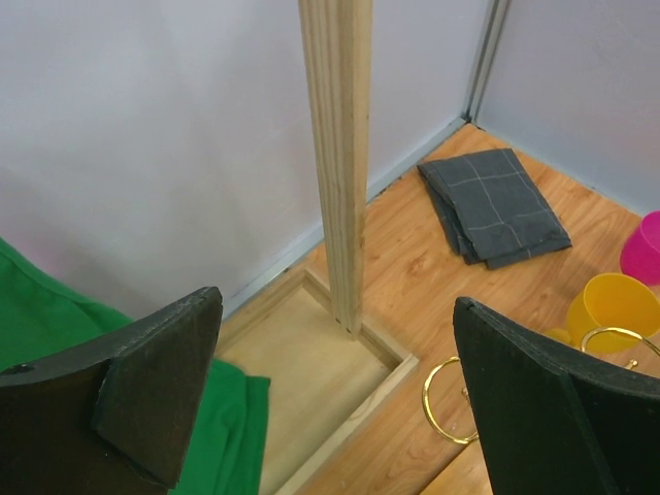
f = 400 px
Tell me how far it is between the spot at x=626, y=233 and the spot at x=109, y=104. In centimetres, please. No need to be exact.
I get 80 centimetres.
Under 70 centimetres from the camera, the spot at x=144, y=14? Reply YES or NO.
YES.
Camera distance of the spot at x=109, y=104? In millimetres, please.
Roughly 361 millimetres from the viewpoint.
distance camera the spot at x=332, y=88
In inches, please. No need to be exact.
Looks like 10 inches.
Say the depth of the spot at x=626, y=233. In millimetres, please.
700 millimetres.
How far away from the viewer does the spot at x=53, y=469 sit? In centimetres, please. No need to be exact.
It's 7 centimetres away.
